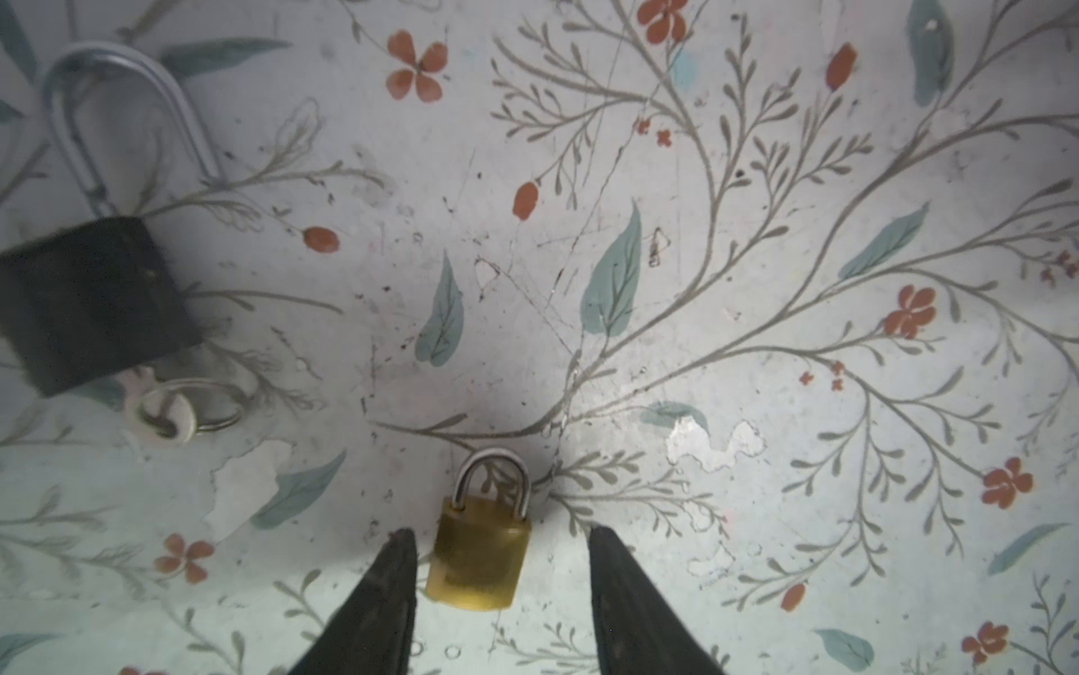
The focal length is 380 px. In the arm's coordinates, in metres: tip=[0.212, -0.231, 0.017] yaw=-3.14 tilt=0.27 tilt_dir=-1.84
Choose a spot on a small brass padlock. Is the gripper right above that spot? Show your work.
Small brass padlock: pixel (480, 554)
Where the gripper would land: (503, 539)
Gap right in the picture ≈ -0.006 m
Gap up in the picture ≈ -0.004 m
Picture right, in the arm's axes = (cos(yaw), sin(yaw)) = (cos(-3.14), sin(-3.14)) = (-1.000, -0.002)
Picture up, in the arm's axes = (-sin(yaw), cos(yaw)) = (0.002, -1.000)
Move = gap right × picture right + gap up × picture up = -0.006 × (-1.000, -0.002) + (-0.004) × (0.002, -1.000) = (0.006, 0.004) m
New position = tip + move = (0.212, -0.231) + (0.006, 0.004) = (0.218, -0.227) m
Distance to move = √(0.006² + 0.004²) = 0.007 m
Lined up (within 0.02 m)? 0.007 < 0.02, so yes
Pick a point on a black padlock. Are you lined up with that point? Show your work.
Black padlock: pixel (94, 298)
Where the gripper would land: (503, 539)
Gap right in the picture ≈ -0.085 m
Gap up in the picture ≈ 0.060 m
Picture right, in the arm's axes = (cos(yaw), sin(yaw)) = (cos(-3.14), sin(-3.14)) = (-1.000, -0.002)
Picture up, in the arm's axes = (-sin(yaw), cos(yaw)) = (0.002, -1.000)
Move = gap right × picture right + gap up × picture up = -0.085 × (-1.000, -0.002) + 0.060 × (0.002, -1.000) = (0.085, -0.060) m
New position = tip + move = (0.212, -0.231) + (0.085, -0.060) = (0.297, -0.291) m
Distance to move = √(0.085² + (-0.060)²) = 0.104 m
Lined up (within 0.02 m)? 0.104 ≥ 0.02, so no
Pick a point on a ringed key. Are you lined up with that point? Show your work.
Ringed key: pixel (162, 415)
Where the gripper would land: (503, 539)
Gap right in the picture ≈ -0.079 m
Gap up in the picture ≈ 0.033 m
Picture right, in the arm's axes = (cos(yaw), sin(yaw)) = (cos(-3.14), sin(-3.14)) = (-1.000, -0.002)
Picture up, in the arm's axes = (-sin(yaw), cos(yaw)) = (0.002, -1.000)
Move = gap right × picture right + gap up × picture up = -0.079 × (-1.000, -0.002) + 0.033 × (0.002, -1.000) = (0.079, -0.033) m
New position = tip + move = (0.212, -0.231) + (0.079, -0.033) = (0.291, -0.264) m
Distance to move = √(0.079² + (-0.033)²) = 0.086 m
Lined up (within 0.02 m)? 0.086 ≥ 0.02, so no
